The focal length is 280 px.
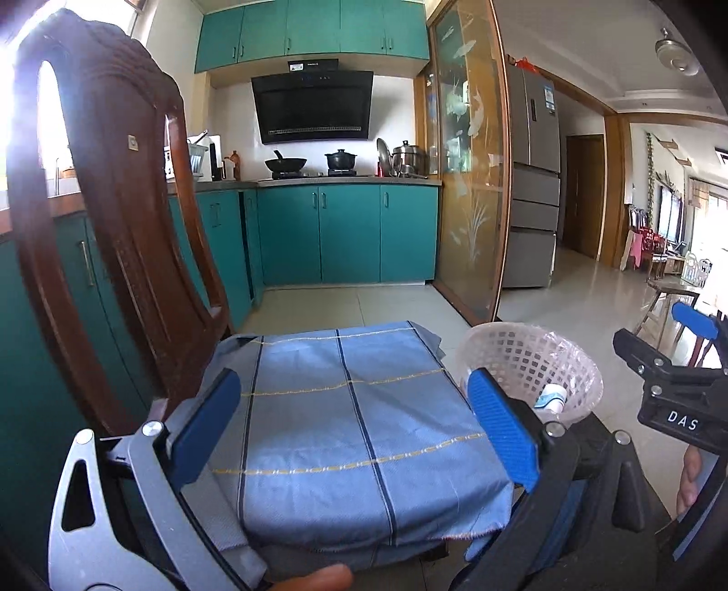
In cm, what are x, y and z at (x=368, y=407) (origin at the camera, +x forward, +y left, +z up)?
(38.9, -2.3, -17.0)

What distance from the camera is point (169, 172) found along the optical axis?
84.1 centimetres

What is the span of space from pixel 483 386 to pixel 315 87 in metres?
2.208

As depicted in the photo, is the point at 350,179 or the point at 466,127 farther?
the point at 350,179

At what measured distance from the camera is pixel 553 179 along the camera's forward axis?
165.9 cm

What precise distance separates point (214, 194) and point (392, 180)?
117.6cm

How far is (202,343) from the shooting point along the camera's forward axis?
39.0cm

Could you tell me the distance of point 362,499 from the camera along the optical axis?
0.803 feet

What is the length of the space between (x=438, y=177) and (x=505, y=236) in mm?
924

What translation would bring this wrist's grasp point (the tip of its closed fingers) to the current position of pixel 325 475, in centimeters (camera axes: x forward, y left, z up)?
(14.8, 3.3, -18.3)

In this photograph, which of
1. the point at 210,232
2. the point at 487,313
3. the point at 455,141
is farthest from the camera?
the point at 455,141

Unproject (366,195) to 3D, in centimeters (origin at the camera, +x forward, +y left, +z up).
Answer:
(181.1, -8.9, 65.0)

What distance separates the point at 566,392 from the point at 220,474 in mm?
575

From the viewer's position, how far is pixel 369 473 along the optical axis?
0.916ft

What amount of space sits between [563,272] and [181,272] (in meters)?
3.323

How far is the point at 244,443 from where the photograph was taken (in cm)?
32.1

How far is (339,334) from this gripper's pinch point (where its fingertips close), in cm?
46.7

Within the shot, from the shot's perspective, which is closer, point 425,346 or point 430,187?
point 425,346

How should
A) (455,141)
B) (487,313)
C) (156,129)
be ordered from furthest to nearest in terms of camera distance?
(455,141) > (487,313) > (156,129)

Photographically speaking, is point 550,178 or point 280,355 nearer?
point 280,355

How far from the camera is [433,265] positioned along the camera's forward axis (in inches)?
80.40

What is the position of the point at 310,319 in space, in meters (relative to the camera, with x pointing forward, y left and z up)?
(1.590, 0.240, -0.156)

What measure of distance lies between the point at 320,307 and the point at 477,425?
1.456 meters

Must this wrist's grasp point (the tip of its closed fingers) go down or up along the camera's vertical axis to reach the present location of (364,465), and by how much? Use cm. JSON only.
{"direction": "down", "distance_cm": 17.5}

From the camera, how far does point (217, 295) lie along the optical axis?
1.657 ft

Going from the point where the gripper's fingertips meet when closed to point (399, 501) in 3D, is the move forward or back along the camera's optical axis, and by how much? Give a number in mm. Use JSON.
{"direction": "forward", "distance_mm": 109}

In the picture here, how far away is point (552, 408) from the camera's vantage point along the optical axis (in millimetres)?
366
